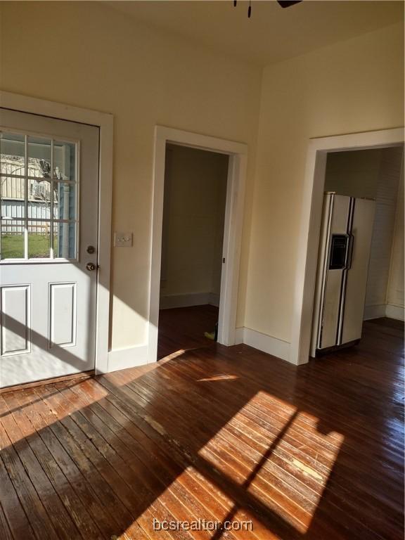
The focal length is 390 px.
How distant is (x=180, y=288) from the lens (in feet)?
20.2

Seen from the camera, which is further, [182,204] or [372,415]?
[182,204]

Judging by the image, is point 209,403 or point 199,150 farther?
point 199,150

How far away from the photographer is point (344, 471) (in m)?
2.30

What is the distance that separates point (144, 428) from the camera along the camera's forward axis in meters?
2.60

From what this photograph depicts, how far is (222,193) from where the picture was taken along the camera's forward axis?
6.28 meters

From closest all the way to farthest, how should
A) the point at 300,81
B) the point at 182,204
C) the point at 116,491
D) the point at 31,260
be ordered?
the point at 116,491, the point at 31,260, the point at 300,81, the point at 182,204

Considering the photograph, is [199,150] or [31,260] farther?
[199,150]

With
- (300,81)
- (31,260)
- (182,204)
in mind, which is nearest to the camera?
(31,260)

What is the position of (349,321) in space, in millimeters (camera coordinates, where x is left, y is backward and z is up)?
(-1682, -4434, -593)

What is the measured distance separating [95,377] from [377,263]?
4777 mm

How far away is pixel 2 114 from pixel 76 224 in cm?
92

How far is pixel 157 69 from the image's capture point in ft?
11.2

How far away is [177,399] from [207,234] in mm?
3720

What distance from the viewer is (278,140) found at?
13.3ft

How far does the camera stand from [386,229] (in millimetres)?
6164

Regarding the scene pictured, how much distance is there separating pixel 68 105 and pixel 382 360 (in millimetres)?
3999

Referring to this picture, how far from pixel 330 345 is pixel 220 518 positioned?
2753 mm

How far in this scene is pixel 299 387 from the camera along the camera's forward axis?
3.41 m

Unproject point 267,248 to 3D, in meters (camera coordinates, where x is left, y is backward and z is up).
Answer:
(-0.71, -4.20, 0.23)

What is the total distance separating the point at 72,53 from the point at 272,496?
3273 millimetres

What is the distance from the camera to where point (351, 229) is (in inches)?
165

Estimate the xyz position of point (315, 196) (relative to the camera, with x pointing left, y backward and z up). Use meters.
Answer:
(-1.10, -3.76, 0.72)
